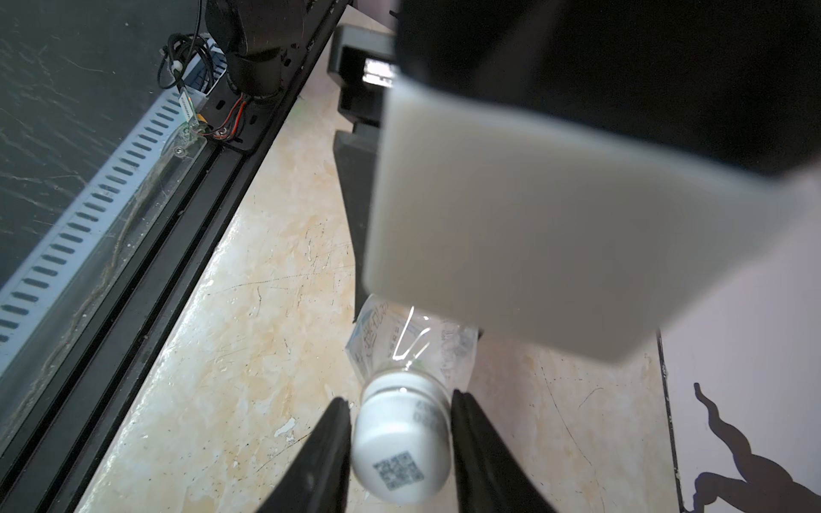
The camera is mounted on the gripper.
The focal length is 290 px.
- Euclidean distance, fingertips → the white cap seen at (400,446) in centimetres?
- Around 1.5 cm, I'd say.
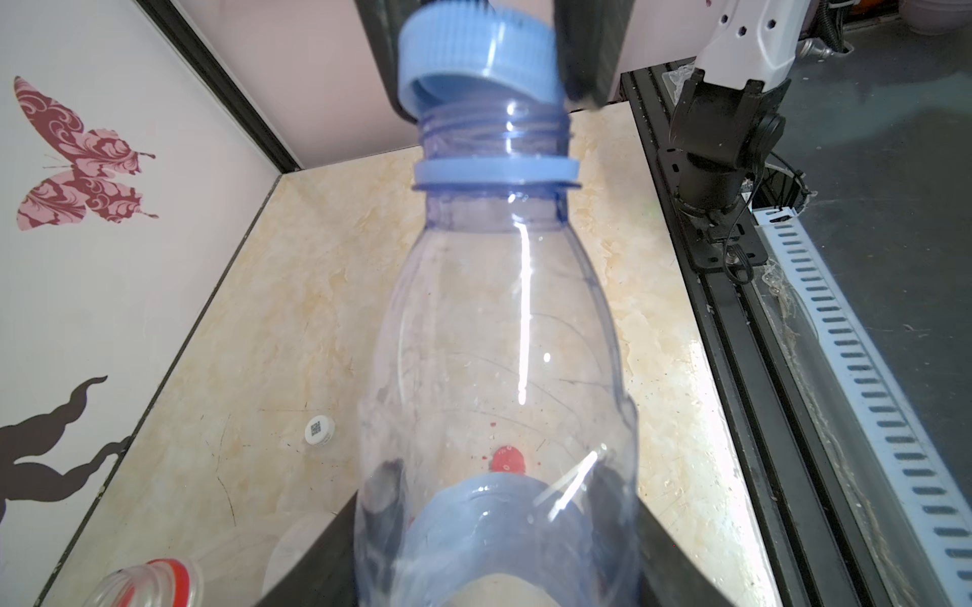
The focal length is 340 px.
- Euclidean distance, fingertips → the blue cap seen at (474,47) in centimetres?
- Around 9.6 cm, I'd say.
